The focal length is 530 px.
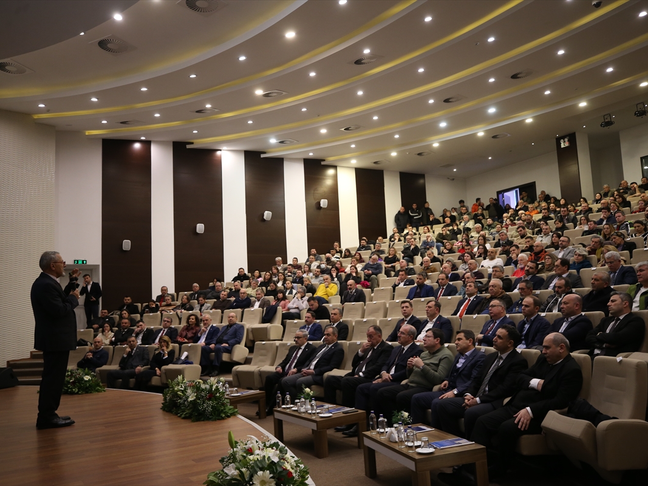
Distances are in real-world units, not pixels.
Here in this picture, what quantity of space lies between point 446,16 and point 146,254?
8.28m

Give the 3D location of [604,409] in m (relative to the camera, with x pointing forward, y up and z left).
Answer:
(3.21, -1.02, -1.72)

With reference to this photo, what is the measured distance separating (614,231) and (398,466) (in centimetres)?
492

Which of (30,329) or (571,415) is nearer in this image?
(571,415)

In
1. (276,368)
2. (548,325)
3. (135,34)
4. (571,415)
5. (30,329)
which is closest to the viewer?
(571,415)

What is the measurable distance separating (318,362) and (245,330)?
8.57 ft

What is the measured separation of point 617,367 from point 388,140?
10.7 metres

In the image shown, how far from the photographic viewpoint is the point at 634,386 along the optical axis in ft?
9.92

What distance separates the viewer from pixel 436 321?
543 cm

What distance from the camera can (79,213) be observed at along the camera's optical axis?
11.7 metres

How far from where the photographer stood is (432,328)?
4.67 metres

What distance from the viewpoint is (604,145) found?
1429 centimetres

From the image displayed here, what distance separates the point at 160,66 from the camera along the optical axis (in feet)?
31.2

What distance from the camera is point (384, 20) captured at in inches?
316

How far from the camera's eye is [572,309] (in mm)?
4208

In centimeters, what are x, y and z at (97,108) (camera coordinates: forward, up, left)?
(1066, 271, 456)

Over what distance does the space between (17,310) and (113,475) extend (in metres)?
8.53

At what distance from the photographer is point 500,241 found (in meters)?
8.94

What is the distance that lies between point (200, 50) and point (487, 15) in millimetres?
4762

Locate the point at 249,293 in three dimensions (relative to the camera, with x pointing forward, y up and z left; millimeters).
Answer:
(10552, -1014, 1480)

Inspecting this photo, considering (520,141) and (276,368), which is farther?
(520,141)

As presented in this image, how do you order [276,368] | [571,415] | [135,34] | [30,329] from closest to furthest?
1. [571,415]
2. [276,368]
3. [135,34]
4. [30,329]
